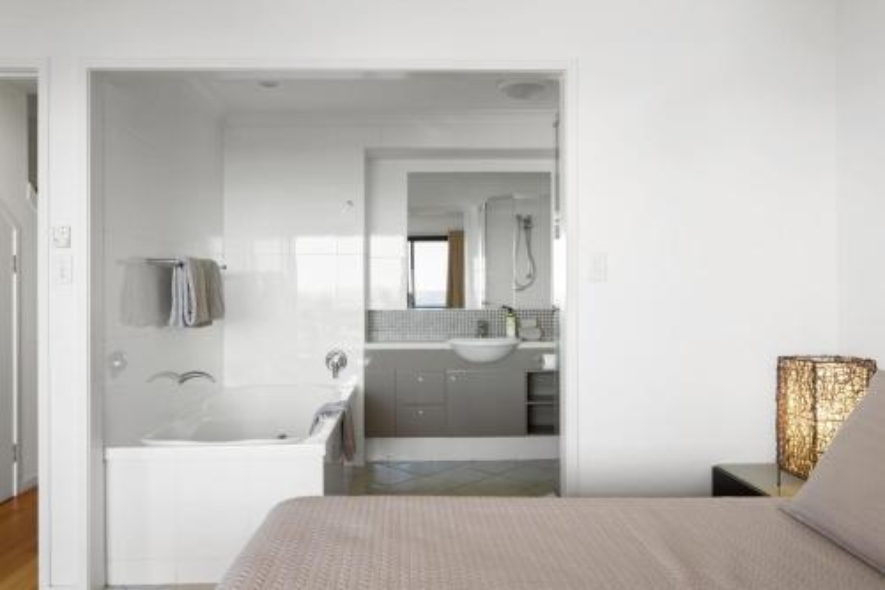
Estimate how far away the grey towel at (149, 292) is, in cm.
301.8
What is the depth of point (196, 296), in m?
3.291
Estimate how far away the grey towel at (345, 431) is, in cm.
345.5
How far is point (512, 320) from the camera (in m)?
4.516
